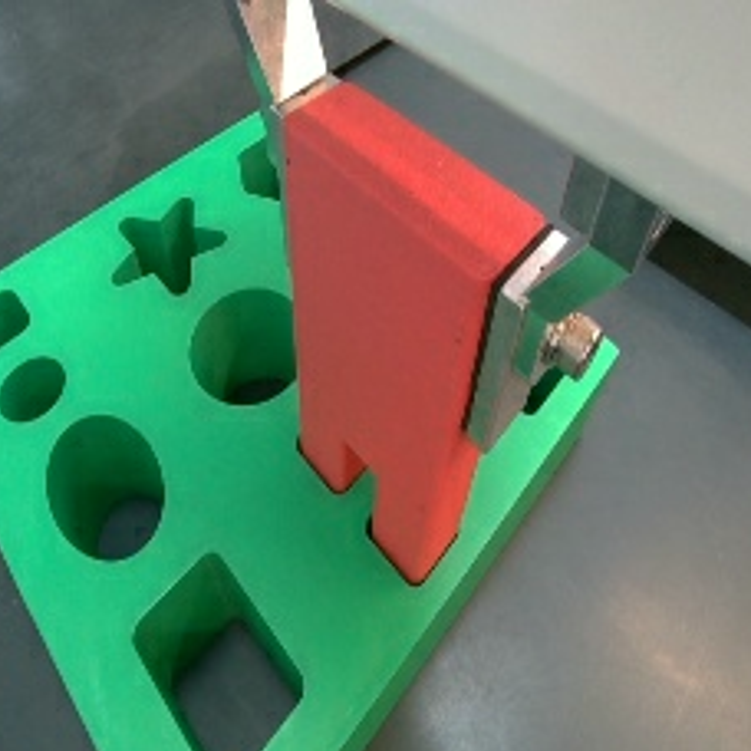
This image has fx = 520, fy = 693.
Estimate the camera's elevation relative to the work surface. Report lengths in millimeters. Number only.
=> 220
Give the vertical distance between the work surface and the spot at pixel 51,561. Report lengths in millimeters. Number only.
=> 48
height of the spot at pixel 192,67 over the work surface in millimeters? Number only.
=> 41
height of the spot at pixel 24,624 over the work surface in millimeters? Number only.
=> 0
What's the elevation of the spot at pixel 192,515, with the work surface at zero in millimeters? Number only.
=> 48
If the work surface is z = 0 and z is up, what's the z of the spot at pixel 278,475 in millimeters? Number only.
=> 49
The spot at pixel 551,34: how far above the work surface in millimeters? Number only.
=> 188
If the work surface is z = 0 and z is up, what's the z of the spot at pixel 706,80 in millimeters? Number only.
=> 191
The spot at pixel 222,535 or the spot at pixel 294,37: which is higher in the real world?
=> spot at pixel 294,37
